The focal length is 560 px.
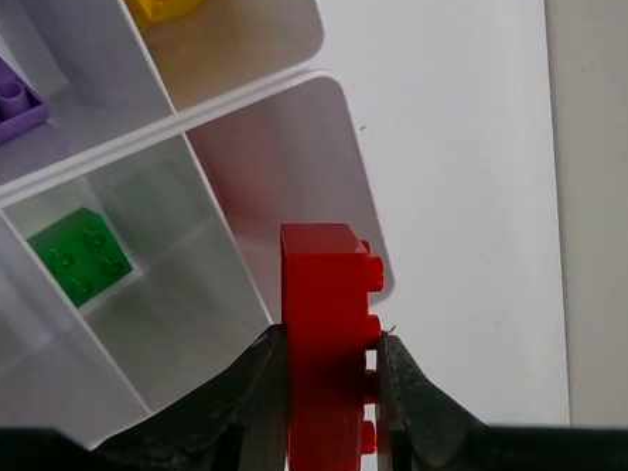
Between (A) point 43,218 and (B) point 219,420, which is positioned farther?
(A) point 43,218

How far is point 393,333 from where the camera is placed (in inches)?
17.67

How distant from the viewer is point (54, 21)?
0.665 ft

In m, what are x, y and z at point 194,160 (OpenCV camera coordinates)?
(-0.035, -0.022, 0.172)

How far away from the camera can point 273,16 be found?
0.182 metres

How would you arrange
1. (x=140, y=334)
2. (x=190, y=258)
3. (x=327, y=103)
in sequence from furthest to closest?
(x=140, y=334) → (x=190, y=258) → (x=327, y=103)

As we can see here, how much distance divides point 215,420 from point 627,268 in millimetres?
626

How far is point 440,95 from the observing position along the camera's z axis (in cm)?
43.4

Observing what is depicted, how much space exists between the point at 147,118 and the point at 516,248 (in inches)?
18.65

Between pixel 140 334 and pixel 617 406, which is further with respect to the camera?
pixel 617 406

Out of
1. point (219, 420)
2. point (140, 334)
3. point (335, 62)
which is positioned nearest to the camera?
point (219, 420)

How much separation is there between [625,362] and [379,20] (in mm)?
543

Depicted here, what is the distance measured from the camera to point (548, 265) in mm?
624

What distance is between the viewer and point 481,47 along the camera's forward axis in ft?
1.500

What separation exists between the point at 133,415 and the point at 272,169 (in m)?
0.109

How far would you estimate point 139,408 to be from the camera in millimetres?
204

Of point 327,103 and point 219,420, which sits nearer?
point 219,420

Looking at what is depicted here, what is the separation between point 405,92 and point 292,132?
0.740 feet

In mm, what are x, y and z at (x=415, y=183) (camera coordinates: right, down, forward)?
(79, -40, 432)

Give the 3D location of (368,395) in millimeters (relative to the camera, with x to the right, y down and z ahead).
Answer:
(14, 41, 138)

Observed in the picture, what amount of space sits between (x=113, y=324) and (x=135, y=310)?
0.011m

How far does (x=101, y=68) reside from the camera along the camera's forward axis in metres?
0.187

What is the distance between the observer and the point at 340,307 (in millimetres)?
133
